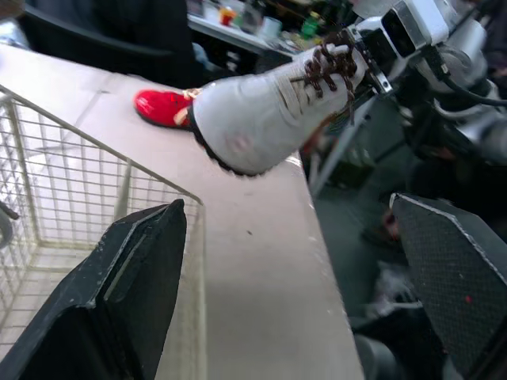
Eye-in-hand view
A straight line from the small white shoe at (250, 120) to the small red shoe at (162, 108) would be 355 millimetres long.
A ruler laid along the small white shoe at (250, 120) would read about 125 millimetres.
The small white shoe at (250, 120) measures 61 millimetres across.
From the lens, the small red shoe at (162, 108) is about 530 millimetres away.
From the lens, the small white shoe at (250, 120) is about 224 millimetres away.
